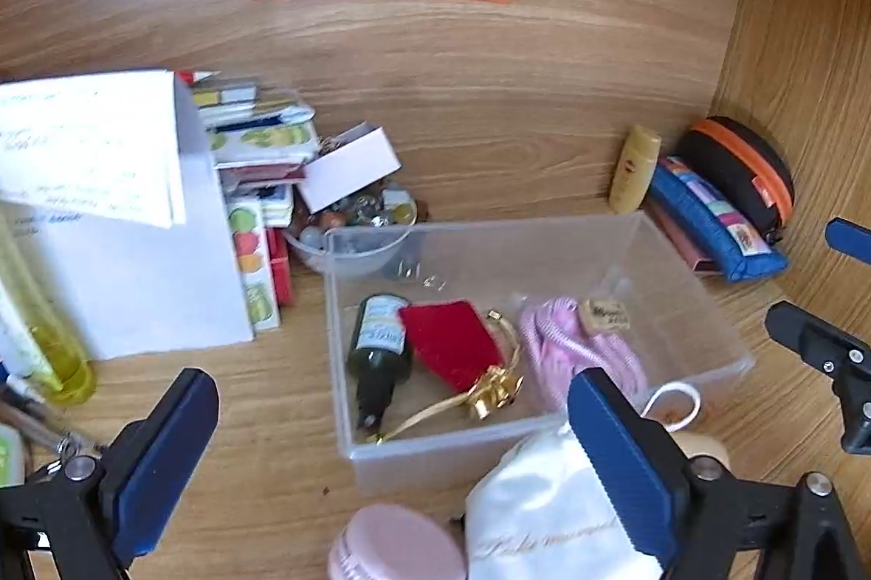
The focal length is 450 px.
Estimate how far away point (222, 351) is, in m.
0.31
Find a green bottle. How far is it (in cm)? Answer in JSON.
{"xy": [379, 351], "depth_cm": 26.6}
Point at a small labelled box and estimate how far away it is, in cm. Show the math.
Position in the image: (359, 158)
Opposite edges: (331, 142), (356, 190)
Span in the image = √((356 - 331)² + (190 - 142)²) = 54 px
True span ≈ 3.9 cm
Depth = focal length × true span / span in the image = 450 × 3.9 / 54 = 32.5 cm
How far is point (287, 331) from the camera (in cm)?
32.7
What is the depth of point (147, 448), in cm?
7.1
